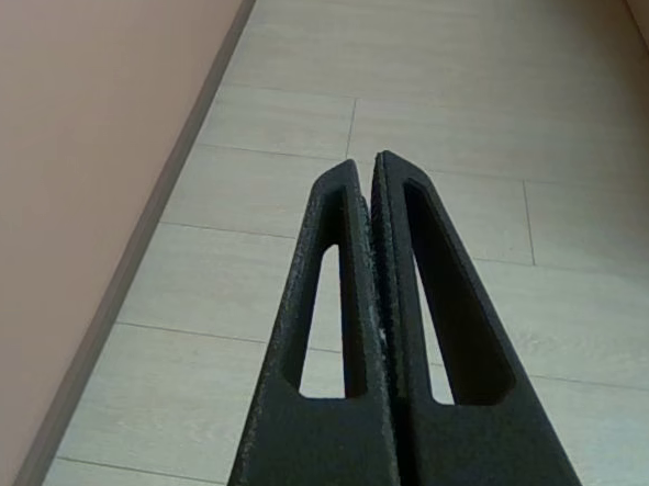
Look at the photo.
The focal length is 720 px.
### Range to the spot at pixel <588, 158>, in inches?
48 in

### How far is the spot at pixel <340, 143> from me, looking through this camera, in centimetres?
123 cm

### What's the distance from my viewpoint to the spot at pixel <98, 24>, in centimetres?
78 cm

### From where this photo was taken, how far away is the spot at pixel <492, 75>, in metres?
1.42 m

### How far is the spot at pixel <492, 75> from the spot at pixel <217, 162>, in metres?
0.59 m

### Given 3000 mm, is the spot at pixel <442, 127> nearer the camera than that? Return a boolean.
True

